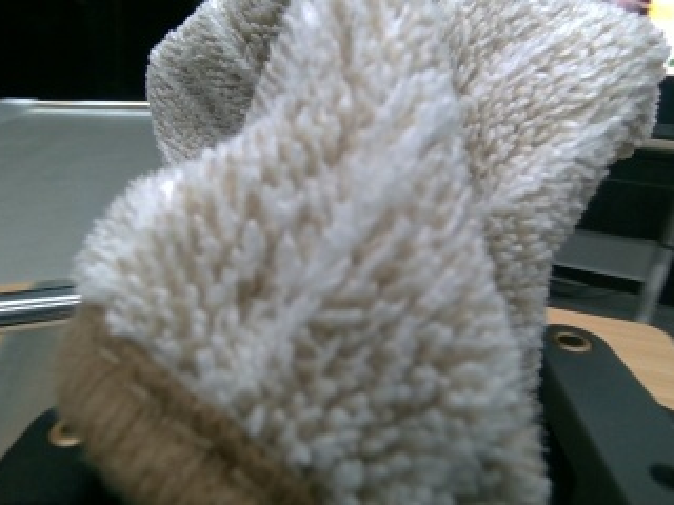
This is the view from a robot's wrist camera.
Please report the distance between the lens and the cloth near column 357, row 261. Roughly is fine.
6 cm.
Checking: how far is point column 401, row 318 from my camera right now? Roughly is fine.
6 cm.
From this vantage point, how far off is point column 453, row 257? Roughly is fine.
6 cm.
